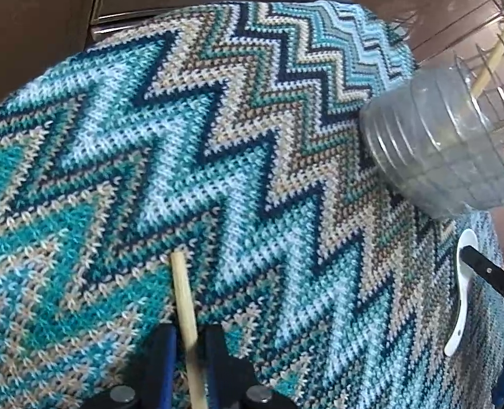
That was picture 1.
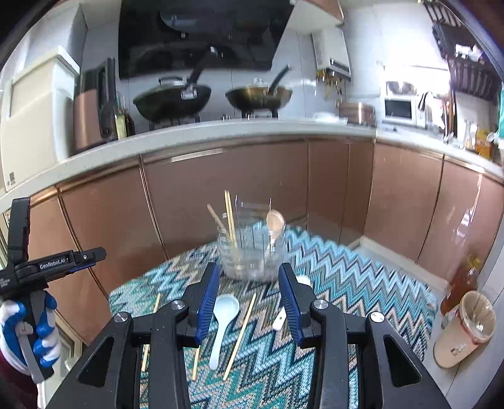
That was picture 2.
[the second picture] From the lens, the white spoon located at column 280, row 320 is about 0.308 meters away.
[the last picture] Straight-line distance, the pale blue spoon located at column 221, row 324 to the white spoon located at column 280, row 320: 0.105 meters.
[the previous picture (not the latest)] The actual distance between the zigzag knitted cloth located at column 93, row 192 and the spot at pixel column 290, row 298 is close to 0.108 meters.
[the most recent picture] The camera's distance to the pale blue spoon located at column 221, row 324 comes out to 0.307 meters.
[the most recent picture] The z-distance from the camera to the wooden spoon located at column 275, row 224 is 0.387 meters.
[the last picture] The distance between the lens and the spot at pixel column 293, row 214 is 0.744 meters.
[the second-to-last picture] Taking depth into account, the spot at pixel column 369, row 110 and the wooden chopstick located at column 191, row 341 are 0.215 meters apart.
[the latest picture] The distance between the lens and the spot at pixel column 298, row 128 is 0.604 meters.
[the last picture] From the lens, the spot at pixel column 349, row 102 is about 1.196 meters away.
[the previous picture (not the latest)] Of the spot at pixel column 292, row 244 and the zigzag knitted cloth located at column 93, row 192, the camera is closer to the zigzag knitted cloth located at column 93, row 192.
